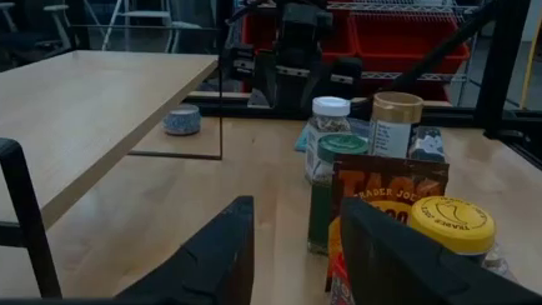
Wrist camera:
Input: I'm trying to figure out which is closer to the gripper's fingertips, the green lid at (350, 144) or the white lid at (332, 106). Which is it?
Output: green lid
Input: From the camera's point of view, does the yellow lid at (450, 219) need to move closer or farther to get to the white lid at (332, 106)?
Output: farther
Input: quick one: does the white lid at (332, 106) move right or left to get to the yellow lid at (450, 219)?
Output: right
Input: To place the white lid at (332, 106) at the yellow lid at (450, 219), would a person move it down or up in the picture?
Output: down
